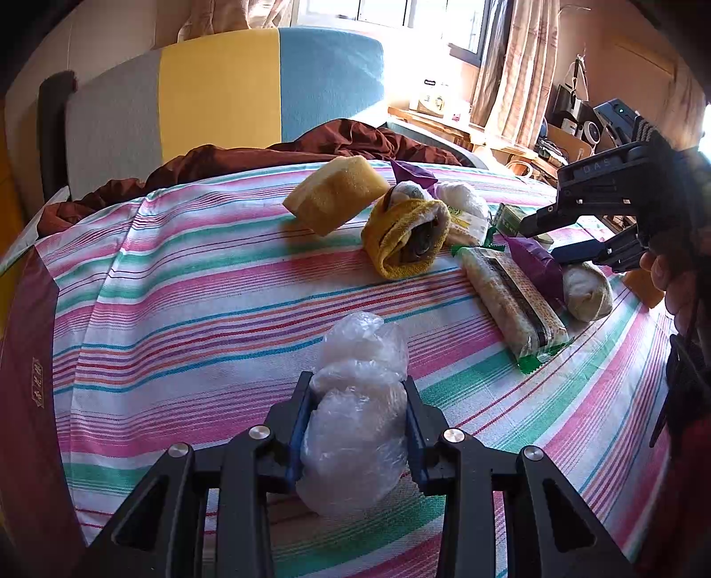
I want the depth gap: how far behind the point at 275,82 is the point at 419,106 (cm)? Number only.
40.4

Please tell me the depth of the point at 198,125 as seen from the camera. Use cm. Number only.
56.3

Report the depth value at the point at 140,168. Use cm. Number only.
54.7

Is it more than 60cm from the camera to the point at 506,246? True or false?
False.

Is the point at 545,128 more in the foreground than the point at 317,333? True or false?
False.

